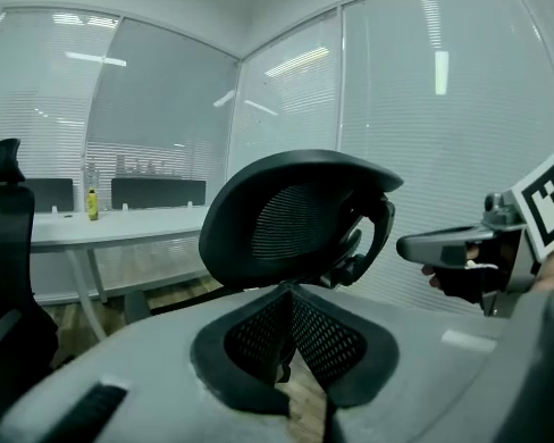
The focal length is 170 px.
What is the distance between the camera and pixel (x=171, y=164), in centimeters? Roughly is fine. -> ~134 centimeters.
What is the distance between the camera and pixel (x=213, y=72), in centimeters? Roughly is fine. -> ~132 centimeters.
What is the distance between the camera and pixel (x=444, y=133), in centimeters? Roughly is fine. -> ~51 centimeters.
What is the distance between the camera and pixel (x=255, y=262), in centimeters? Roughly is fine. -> ~17 centimeters.
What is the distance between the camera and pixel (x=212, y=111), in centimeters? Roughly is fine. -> ~146 centimeters.
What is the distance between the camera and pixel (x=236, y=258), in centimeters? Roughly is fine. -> ~16 centimeters.
